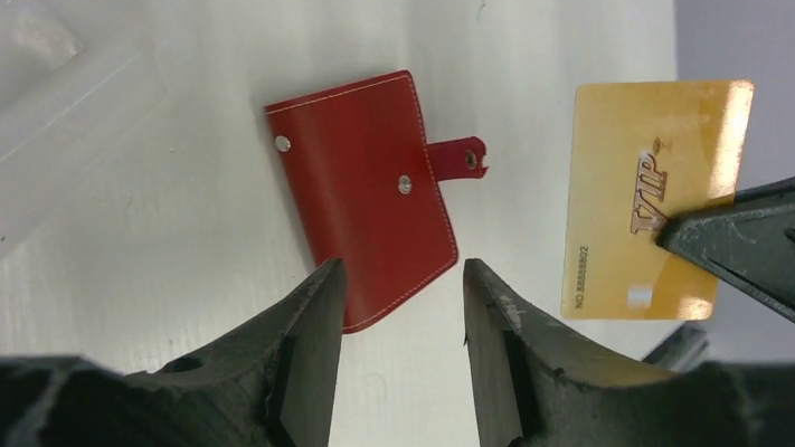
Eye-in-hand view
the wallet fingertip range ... 78mm
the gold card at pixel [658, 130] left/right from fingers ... 81mm right
